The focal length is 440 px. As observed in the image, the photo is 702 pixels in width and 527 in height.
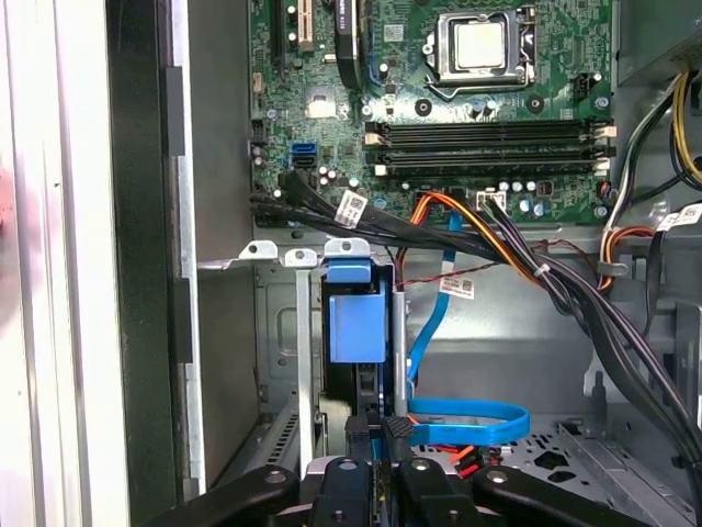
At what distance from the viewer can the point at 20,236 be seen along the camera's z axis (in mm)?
345

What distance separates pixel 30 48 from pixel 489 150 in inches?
14.16

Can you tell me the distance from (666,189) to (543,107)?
10.3 cm

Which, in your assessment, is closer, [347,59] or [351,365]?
[351,365]

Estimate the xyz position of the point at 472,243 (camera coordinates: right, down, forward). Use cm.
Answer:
(7.1, -1.6, 25.3)

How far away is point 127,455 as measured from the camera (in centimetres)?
16.0

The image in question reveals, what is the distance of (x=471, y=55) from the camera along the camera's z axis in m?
0.29

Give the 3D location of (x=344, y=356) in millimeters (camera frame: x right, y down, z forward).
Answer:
(-2, 33, 169)

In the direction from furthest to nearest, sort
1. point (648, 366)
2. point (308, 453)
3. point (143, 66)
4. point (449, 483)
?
1. point (648, 366)
2. point (308, 453)
3. point (143, 66)
4. point (449, 483)

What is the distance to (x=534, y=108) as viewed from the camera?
29.3cm

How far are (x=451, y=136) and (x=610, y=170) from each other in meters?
0.11

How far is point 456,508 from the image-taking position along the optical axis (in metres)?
0.09

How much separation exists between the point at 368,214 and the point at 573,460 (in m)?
0.20

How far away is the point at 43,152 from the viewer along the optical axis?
0.34 meters

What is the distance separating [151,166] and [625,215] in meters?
0.30

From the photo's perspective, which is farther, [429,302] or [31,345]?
[31,345]

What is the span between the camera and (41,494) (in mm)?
356

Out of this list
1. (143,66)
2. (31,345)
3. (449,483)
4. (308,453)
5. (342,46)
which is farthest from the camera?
(31,345)

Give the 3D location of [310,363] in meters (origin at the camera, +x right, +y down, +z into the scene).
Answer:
(-0.015, 0.037, 0.174)

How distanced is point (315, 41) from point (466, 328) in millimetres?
232

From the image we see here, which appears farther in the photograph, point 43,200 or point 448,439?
point 43,200

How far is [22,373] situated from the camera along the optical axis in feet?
1.15

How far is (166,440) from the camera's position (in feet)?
0.52
